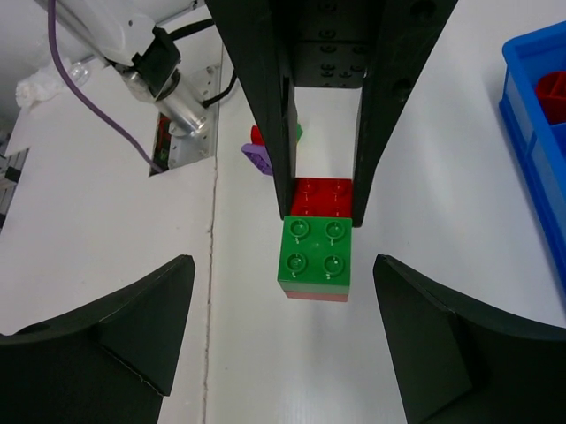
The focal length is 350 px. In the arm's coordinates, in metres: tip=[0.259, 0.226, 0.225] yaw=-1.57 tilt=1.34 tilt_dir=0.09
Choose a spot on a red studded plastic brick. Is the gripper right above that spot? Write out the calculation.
Red studded plastic brick: at (319, 196)
Spot straight below the gripper: (287, 270)
Error right in the image ≈ 0.010 m
Error up in the image ≈ 0.046 m
Image right, in the arm's axes = (cos(yaw), sin(yaw)) = (cos(-1.57), sin(-1.57)) = (0.001, -1.000)
Image up, in the arm's axes = (-sin(yaw), cos(yaw)) = (1.000, 0.001)
Move = error right × image right + error up × image up = 0.010 × (0.001, -1.000) + 0.046 × (1.000, 0.001) = (0.046, -0.010) m
Target = tip + move = (0.259, 0.226) + (0.046, -0.010) = (0.305, 0.216) m
Distance to move = √(0.046² + (-0.010)²) = 0.047 m
Lined up (within 0.02 m)? 0.047 ≥ 0.02, so no
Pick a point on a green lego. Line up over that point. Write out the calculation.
Green lego: at (315, 243)
Spot straight below the gripper: (287, 270)
Error right in the image ≈ 0.012 m
Error up in the image ≈ 0.013 m
Image right, in the arm's axes = (cos(yaw), sin(yaw)) = (cos(-1.57), sin(-1.57)) = (0.001, -1.000)
Image up, in the arm's axes = (-sin(yaw), cos(yaw)) = (1.000, 0.001)
Move = error right × image right + error up × image up = 0.012 × (0.001, -1.000) + 0.013 × (1.000, 0.001) = (0.013, -0.012) m
Target = tip + move = (0.259, 0.226) + (0.013, -0.012) = (0.272, 0.214) m
Distance to move = √(0.013² + (-0.012)²) = 0.018 m
Lined up before the move (within 0.02 m)? 0.018 < 0.02, so yes
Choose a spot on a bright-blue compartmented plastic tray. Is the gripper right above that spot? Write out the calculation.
Bright-blue compartmented plastic tray: at (535, 55)
Spot straight below the gripper: (287, 270)
Error right in the image ≈ 0.192 m
Error up in the image ≈ 0.234 m
Image right, in the arm's axes = (cos(yaw), sin(yaw)) = (cos(-1.57), sin(-1.57)) = (0.001, -1.000)
Image up, in the arm's axes = (-sin(yaw), cos(yaw)) = (1.000, 0.001)
Move = error right × image right + error up × image up = 0.192 × (0.001, -1.000) + 0.234 × (1.000, 0.001) = (0.234, -0.192) m
Target = tip + move = (0.259, 0.226) + (0.234, -0.192) = (0.493, 0.034) m
Distance to move = √(0.234² + (-0.192)²) = 0.303 m
Lined up (within 0.02 m)? 0.303 ≥ 0.02, so no
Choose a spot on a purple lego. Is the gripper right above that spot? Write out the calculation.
Purple lego: at (256, 154)
Spot straight below the gripper: (287, 270)
Error right in the image ≈ -0.112 m
Error up in the image ≈ 0.218 m
Image right, in the arm's axes = (cos(yaw), sin(yaw)) = (cos(-1.57), sin(-1.57)) = (0.001, -1.000)
Image up, in the arm's axes = (-sin(yaw), cos(yaw)) = (1.000, 0.001)
Move = error right × image right + error up × image up = -0.112 × (0.001, -1.000) + 0.218 × (1.000, 0.001) = (0.218, 0.112) m
Target = tip + move = (0.259, 0.226) + (0.218, 0.112) = (0.477, 0.338) m
Distance to move = √(0.218² + 0.112²) = 0.245 m
Lined up (within 0.02 m)? 0.245 ≥ 0.02, so no
